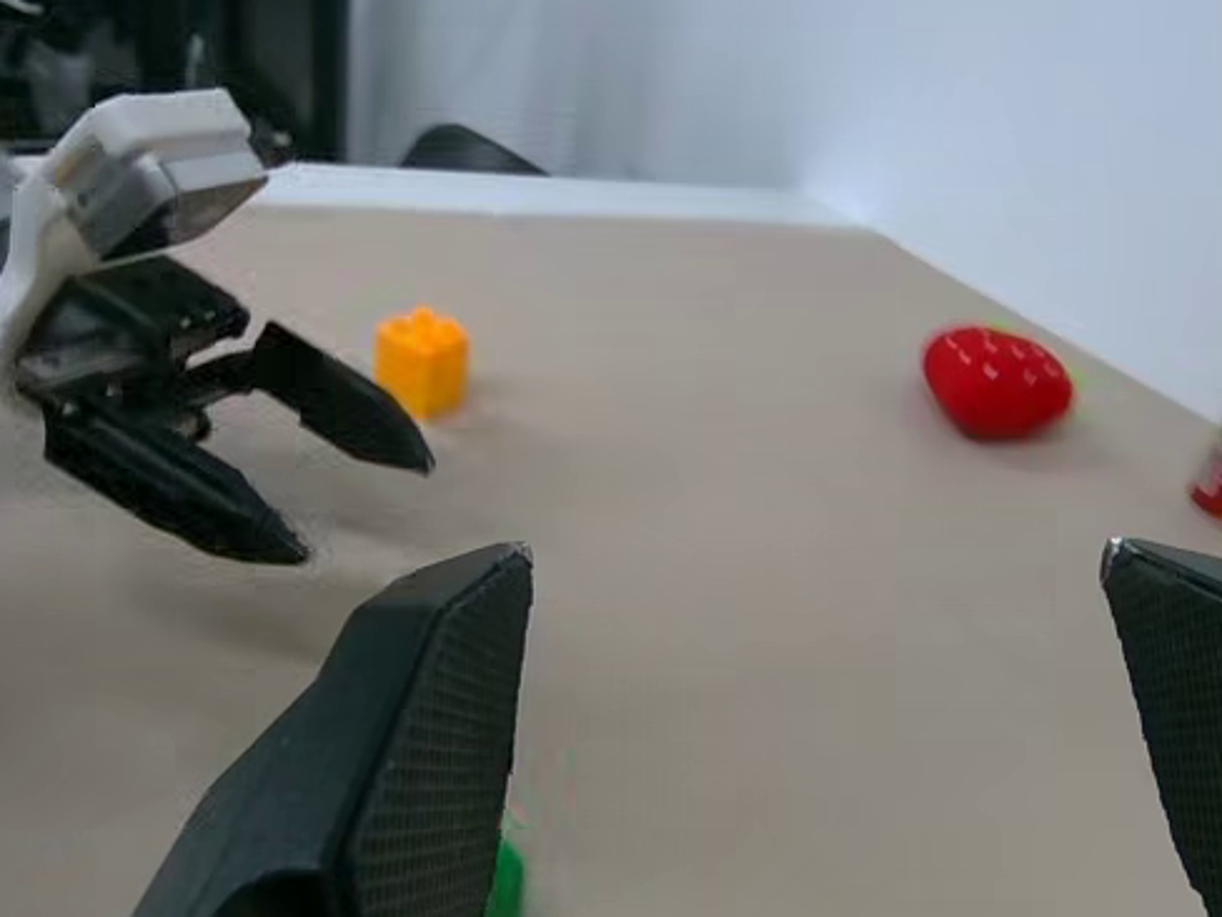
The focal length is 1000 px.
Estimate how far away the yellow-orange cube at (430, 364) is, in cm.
44.2
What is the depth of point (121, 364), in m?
0.288
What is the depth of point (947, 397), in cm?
58.0
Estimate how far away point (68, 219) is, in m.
0.269
